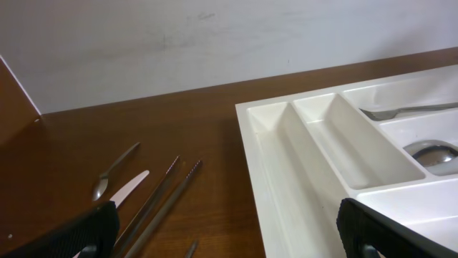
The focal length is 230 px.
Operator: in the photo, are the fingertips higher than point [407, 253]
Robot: yes
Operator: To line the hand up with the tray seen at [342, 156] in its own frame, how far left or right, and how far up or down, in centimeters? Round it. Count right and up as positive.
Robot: 16, -11
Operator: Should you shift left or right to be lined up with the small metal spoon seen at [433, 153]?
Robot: right
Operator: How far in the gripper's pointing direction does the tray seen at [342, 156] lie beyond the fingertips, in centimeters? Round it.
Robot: 22
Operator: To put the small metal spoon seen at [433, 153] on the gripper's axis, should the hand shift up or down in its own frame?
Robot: down
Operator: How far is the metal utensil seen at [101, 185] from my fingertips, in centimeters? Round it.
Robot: 33
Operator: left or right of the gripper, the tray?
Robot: right
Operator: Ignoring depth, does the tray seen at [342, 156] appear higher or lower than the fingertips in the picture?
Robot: higher
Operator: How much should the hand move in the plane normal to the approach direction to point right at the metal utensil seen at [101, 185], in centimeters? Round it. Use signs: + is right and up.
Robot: -20, -16
